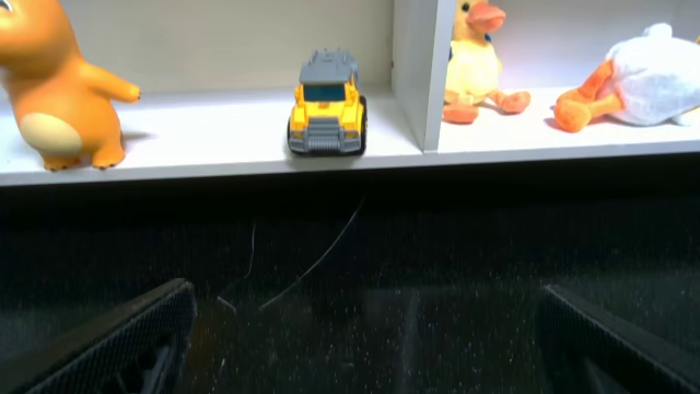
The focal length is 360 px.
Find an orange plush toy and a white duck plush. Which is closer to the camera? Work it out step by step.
Orange plush toy: at (61, 91), depth ≈ 25.3 cm
White duck plush: at (640, 89), depth ≈ 29.5 cm
Compare the depths: 25.3 < 29.5
Answer: orange plush toy
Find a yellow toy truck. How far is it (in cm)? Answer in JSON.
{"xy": [326, 127], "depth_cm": 26.6}
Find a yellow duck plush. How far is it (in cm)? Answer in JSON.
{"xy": [475, 67], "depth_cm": 34.1}
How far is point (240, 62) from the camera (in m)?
0.441
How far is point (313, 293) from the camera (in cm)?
30.2
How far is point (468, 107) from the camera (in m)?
0.335
